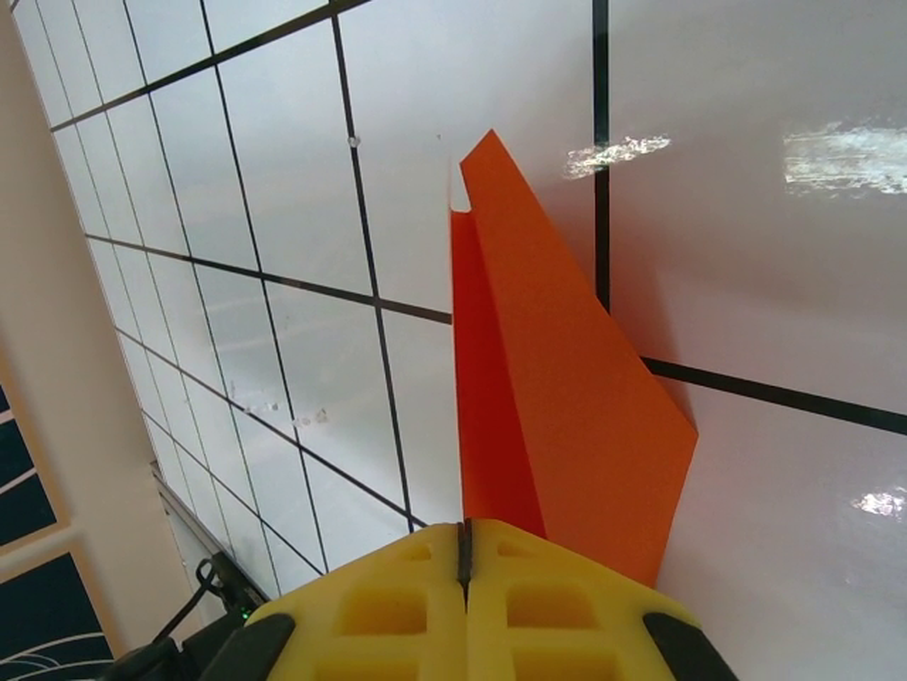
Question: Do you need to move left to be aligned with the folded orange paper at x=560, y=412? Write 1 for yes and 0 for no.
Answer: 0

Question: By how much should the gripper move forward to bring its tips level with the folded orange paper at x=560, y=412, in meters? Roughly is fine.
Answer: About 0.04 m.

